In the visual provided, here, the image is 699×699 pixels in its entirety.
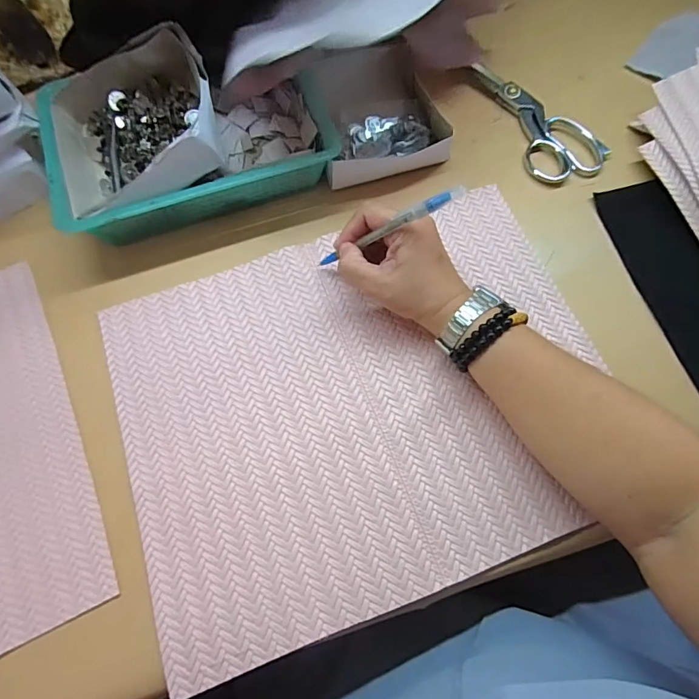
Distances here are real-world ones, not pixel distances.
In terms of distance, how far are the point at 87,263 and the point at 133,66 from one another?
0.596 ft

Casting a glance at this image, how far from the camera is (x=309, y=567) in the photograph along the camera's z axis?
0.327 metres

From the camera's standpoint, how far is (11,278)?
0.410 metres

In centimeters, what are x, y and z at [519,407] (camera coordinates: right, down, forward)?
(11.9, 4.1, 31.6)

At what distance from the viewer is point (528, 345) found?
0.319m

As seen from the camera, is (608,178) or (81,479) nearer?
(81,479)

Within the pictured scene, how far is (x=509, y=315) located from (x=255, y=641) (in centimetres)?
29.1

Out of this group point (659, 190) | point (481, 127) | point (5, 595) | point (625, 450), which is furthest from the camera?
point (481, 127)

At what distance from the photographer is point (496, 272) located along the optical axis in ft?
1.343

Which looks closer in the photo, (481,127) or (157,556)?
(157,556)

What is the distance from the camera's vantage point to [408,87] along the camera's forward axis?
471mm

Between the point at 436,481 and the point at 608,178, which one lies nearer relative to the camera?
the point at 436,481

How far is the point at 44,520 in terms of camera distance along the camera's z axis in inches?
13.40

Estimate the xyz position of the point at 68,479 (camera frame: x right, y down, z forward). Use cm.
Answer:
(-22.0, 10.1, 35.3)

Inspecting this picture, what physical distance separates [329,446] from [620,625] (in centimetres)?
26.0

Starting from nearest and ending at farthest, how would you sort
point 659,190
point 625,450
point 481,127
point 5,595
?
point 625,450, point 5,595, point 659,190, point 481,127

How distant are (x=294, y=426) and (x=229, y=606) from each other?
0.134m

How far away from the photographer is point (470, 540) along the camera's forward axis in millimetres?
331

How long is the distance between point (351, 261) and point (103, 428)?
0.789ft

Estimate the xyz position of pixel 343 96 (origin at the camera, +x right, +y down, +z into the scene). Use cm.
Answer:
(-0.6, -25.8, 46.0)

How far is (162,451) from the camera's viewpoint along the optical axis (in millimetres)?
361

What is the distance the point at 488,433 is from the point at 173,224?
33.6 cm

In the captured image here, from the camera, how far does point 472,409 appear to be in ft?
1.210
